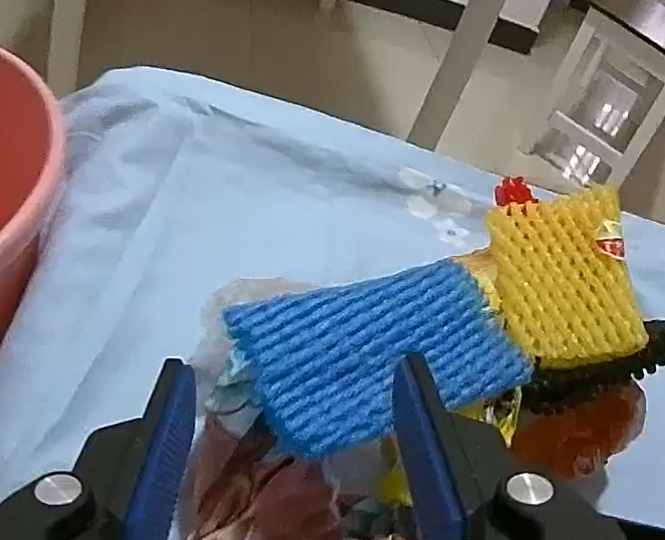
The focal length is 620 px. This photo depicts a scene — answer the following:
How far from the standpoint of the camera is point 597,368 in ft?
0.698

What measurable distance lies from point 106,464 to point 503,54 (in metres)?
2.263

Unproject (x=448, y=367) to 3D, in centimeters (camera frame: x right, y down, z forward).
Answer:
(3.5, 2.9, 18.1)

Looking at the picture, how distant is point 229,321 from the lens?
172 millimetres

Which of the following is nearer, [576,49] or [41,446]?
[41,446]

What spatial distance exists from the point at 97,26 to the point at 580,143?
4.131ft

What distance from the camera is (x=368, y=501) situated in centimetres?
19.5

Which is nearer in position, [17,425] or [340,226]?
[17,425]

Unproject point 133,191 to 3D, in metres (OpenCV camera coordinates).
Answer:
(-0.097, -0.038, 0.290)

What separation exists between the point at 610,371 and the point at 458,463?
0.489 feet

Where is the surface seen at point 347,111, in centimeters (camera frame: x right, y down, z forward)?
(3.8, -37.4, 143.9)

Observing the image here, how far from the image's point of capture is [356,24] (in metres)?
1.831

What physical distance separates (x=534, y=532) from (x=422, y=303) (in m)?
0.125

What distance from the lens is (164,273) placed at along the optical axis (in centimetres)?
26.8

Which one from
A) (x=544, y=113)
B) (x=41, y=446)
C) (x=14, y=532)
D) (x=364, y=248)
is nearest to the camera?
(x=14, y=532)

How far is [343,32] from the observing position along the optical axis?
1.763 meters

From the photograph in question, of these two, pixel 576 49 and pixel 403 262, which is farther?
pixel 576 49

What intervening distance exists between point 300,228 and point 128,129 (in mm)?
106

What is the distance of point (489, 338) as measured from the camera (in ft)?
0.648

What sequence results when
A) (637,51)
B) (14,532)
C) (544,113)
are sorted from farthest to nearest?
(544,113)
(637,51)
(14,532)

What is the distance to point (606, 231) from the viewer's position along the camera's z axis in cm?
23.6

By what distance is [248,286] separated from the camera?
0.801 feet

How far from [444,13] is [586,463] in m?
2.073
